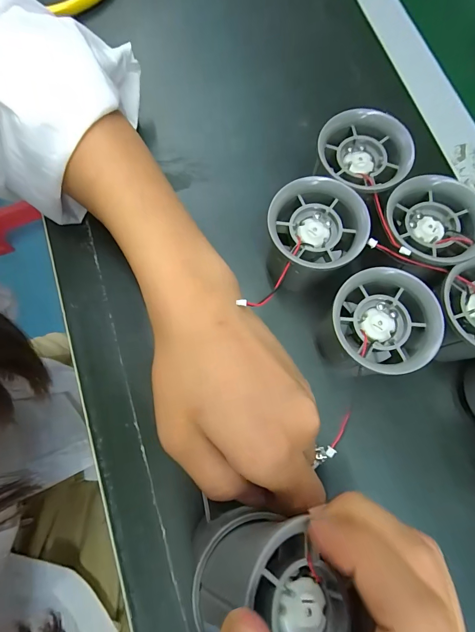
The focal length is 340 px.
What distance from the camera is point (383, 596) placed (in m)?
0.087

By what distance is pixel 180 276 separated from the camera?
0.163 m

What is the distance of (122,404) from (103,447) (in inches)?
1.07

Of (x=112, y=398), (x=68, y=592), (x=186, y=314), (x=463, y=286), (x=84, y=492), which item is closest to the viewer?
(x=186, y=314)

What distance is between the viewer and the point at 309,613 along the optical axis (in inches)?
4.47

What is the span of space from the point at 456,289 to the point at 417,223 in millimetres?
44

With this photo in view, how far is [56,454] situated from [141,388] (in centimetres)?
15.7

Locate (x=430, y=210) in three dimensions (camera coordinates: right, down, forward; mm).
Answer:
(113, -62, 200)

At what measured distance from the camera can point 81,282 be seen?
231 mm

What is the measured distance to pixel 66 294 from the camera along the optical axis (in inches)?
9.04

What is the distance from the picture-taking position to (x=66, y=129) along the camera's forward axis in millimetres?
174

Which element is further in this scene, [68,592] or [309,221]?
[68,592]

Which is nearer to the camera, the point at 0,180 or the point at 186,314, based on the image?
the point at 186,314

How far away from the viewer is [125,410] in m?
0.210

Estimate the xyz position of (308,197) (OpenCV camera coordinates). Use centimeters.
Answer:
(4.2, -7.0, 20.4)

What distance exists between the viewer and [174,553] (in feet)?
0.634

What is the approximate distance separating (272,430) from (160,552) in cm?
12.4

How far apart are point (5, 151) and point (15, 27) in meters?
0.059

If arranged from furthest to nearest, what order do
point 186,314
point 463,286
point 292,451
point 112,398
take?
point 112,398 → point 463,286 → point 186,314 → point 292,451

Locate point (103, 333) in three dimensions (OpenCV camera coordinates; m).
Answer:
(-0.087, 0.011, 0.223)

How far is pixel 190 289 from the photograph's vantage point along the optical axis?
0.161 metres

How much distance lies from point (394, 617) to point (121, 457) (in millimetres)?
162

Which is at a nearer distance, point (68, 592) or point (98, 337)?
point (98, 337)
